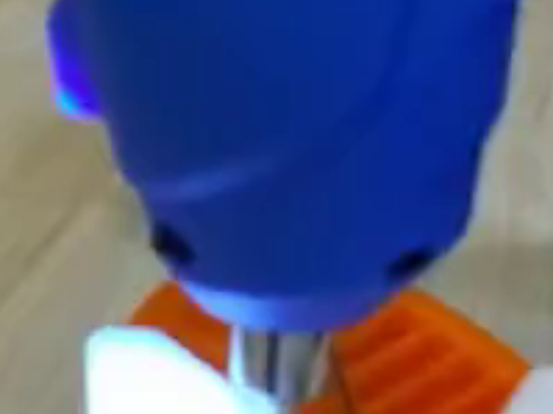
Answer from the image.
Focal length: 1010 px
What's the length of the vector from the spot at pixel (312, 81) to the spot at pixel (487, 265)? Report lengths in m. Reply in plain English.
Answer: The spot at pixel (487, 265) lies at a distance from the spot at pixel (312, 81) of about 0.418m.
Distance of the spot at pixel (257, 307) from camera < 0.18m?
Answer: Yes
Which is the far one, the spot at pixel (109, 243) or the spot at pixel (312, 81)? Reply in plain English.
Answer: Between the spot at pixel (109, 243) and the spot at pixel (312, 81), the object deeper in the scene is the spot at pixel (109, 243).
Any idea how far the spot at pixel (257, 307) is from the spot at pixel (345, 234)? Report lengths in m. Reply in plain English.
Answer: The segment joining the spot at pixel (257, 307) and the spot at pixel (345, 234) has a length of 0.015m.
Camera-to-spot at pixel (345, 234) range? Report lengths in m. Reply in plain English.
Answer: Measured from the camera, the spot at pixel (345, 234) is 0.126m away.
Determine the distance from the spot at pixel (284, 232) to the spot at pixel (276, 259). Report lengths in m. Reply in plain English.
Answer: A string stretched from the spot at pixel (284, 232) to the spot at pixel (276, 259) would measure 0.004m.
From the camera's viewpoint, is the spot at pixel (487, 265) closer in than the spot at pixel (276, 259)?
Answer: No
